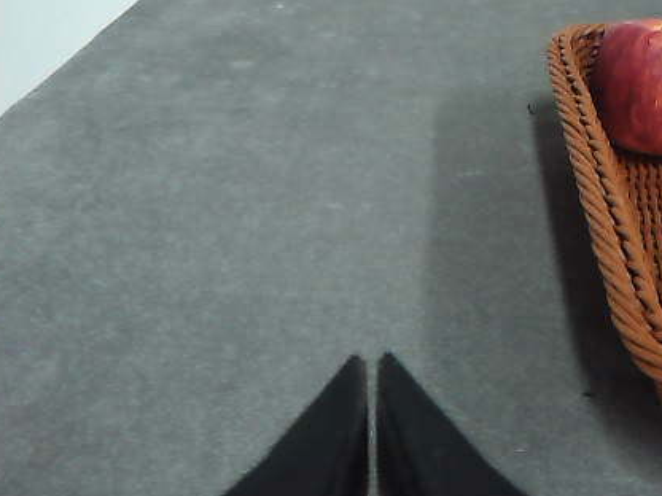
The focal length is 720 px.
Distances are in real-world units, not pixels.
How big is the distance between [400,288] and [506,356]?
58mm

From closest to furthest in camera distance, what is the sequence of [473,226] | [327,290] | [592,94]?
1. [327,290]
2. [473,226]
3. [592,94]

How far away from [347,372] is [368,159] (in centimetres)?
30.4

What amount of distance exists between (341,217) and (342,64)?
202mm

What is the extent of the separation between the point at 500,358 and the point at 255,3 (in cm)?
47.5

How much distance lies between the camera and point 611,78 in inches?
14.28

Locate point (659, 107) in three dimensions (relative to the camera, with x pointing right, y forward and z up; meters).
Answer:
(0.163, 0.348, 0.070)

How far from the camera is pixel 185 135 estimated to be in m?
0.440

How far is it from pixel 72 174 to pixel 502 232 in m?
0.235

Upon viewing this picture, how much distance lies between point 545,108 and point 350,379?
38.4 centimetres

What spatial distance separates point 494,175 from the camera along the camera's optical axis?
0.391 metres

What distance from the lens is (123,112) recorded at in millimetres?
467

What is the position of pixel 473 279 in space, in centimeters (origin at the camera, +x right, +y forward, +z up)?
(6.4, 32.1, -1.4)

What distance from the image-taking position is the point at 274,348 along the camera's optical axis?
0.957 ft

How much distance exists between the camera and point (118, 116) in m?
0.463

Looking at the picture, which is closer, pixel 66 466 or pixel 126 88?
pixel 66 466

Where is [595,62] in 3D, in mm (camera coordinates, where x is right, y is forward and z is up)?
(144, 381, 101)

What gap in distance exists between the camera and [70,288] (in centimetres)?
32.7

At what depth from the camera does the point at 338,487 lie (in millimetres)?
90

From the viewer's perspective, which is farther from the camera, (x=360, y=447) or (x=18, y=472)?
(x=18, y=472)

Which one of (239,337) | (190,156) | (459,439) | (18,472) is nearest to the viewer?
(459,439)

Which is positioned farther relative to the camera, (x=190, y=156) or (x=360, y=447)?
(x=190, y=156)

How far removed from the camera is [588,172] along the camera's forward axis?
280 millimetres
